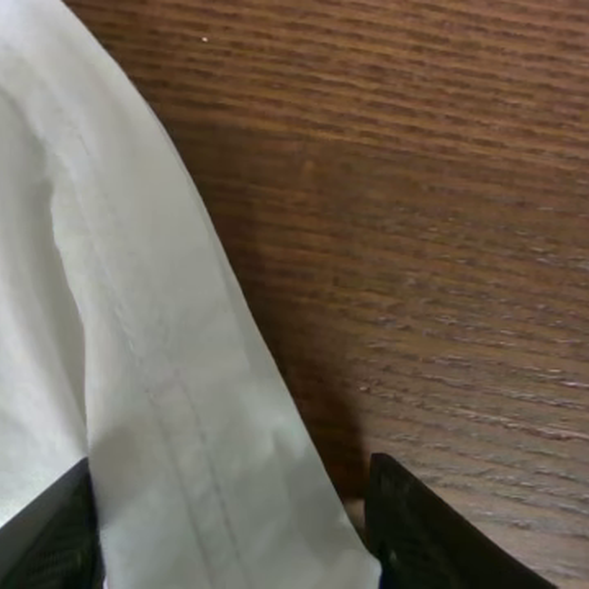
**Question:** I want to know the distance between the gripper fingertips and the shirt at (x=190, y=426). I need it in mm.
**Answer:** Approximately 13 mm.

